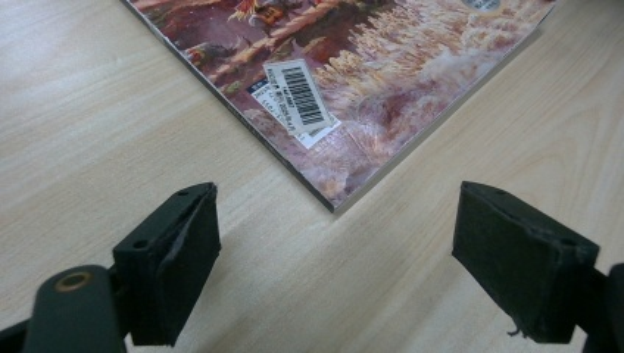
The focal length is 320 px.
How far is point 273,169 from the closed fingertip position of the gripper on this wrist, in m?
0.031

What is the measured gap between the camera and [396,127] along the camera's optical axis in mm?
136

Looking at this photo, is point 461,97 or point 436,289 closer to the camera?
point 436,289

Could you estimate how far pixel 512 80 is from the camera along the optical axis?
0.557 feet

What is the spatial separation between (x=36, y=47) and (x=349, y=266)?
0.168 meters

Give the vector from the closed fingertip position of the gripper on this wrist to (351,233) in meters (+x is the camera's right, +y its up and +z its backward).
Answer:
(0.005, -0.014, -0.007)

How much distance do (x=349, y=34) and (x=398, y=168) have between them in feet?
0.245

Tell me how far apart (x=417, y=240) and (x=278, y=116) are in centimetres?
7.3

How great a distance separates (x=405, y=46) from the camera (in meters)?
0.161

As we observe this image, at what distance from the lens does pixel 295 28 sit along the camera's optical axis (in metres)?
0.158

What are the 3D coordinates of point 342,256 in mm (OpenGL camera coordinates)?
(11, -29, -116)

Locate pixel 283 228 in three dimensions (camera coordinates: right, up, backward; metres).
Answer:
(-0.011, -0.019, -0.118)

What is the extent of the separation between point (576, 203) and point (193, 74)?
0.180 m

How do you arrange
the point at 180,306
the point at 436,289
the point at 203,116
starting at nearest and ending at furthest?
the point at 180,306 → the point at 436,289 → the point at 203,116

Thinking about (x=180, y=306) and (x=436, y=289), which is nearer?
(x=180, y=306)

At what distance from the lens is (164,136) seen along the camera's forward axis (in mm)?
130

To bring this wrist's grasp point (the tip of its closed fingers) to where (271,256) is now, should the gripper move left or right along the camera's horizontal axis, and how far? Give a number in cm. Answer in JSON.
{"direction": "left", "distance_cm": 2.4}

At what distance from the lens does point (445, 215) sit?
0.420ft

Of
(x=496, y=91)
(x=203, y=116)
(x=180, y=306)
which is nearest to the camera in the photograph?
(x=180, y=306)

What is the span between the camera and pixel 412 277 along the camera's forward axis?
11.5cm

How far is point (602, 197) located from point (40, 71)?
0.831 ft

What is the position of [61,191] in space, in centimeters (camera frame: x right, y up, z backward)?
(-9.1, -0.6, -11.5)

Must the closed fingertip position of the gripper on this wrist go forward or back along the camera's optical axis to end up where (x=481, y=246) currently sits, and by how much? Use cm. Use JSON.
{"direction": "back", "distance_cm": 3.2}

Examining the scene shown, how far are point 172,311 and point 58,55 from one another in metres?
0.142

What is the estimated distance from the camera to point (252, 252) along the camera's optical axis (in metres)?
0.113

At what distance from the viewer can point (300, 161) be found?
12.4cm

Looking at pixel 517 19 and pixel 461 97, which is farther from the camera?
pixel 517 19
